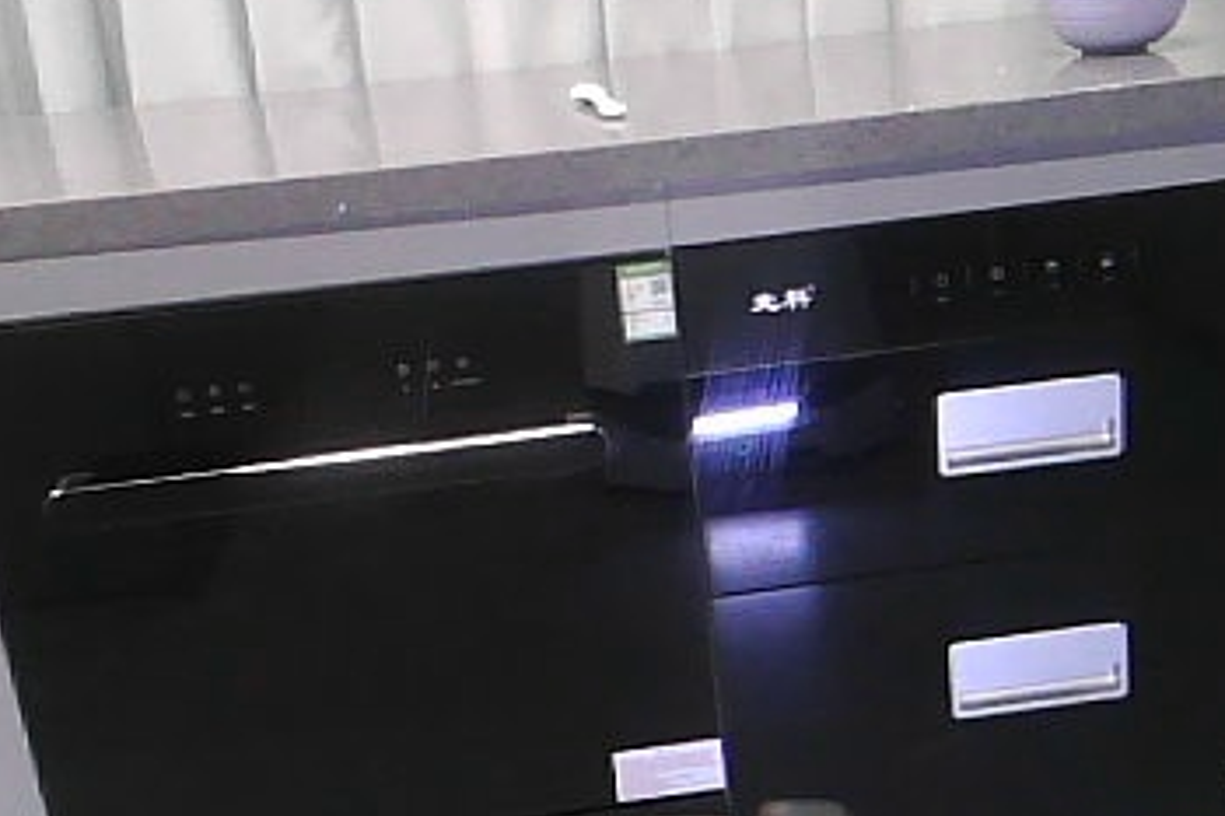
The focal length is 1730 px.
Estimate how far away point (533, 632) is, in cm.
150.5
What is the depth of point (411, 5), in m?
1.927
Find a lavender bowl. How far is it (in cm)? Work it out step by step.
Pixel: (1107, 19)
Edges: (1050, 20), (1179, 9)
Span in pixels = √((1179 − 1050)² + (20 − 9)²) = 129 px
Physical span ≈ 11.1 cm
Distance = focal length × physical span ÷ span in pixels = 1730 × 11.1 ÷ 129 = 148.9 cm
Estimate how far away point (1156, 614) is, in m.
1.573
